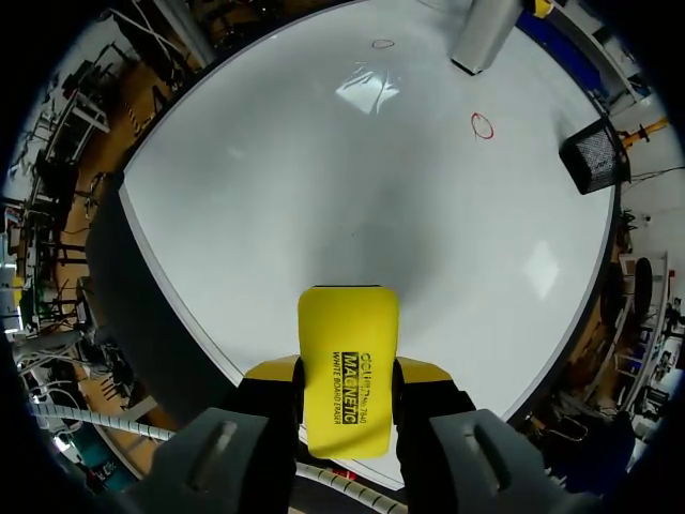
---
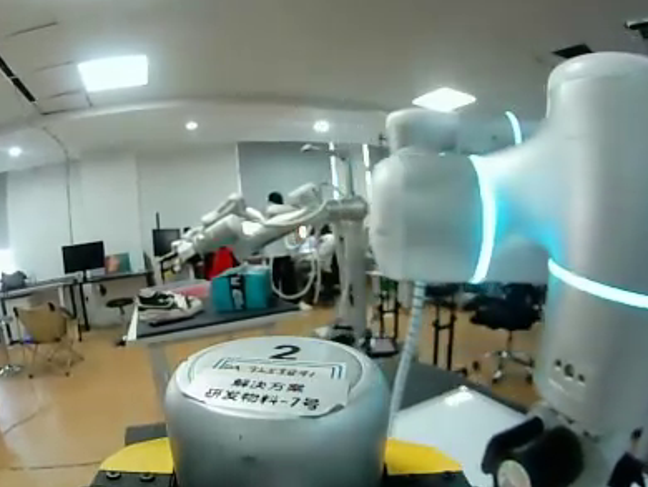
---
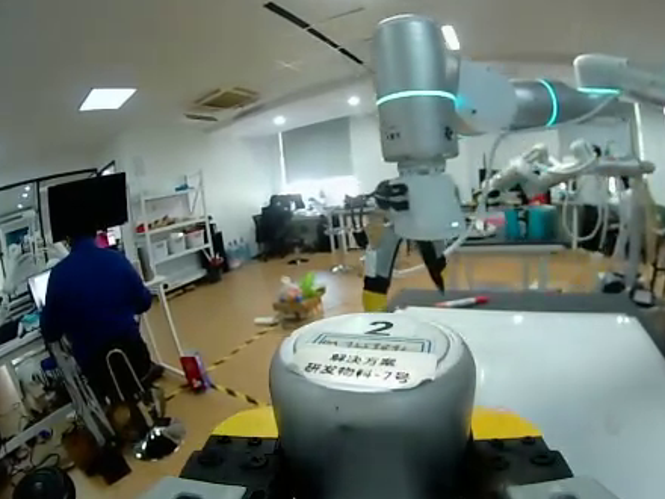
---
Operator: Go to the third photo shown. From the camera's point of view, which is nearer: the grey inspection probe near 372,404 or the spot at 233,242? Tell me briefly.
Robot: The nearer one is the grey inspection probe near 372,404.
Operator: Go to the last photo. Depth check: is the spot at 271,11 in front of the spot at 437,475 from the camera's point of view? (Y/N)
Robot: N
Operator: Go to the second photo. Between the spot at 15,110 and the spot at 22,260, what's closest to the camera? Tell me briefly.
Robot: I'd say the spot at 15,110.
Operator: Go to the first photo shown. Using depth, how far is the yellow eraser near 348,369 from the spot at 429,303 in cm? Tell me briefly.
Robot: I'd say 10.6 cm.
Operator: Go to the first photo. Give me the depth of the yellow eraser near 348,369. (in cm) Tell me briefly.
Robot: Depth: 9.3 cm.
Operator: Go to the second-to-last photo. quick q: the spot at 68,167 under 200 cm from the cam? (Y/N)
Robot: N
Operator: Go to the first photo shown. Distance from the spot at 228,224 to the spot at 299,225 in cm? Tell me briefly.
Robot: Somewhere around 6.6 cm.
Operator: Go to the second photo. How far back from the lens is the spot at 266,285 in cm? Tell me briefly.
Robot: About 153.5 cm from the camera.
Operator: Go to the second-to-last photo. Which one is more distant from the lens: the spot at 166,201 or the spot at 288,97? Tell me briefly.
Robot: Probably the spot at 166,201.
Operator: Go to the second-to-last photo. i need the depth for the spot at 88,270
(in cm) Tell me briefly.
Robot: 381.4 cm.
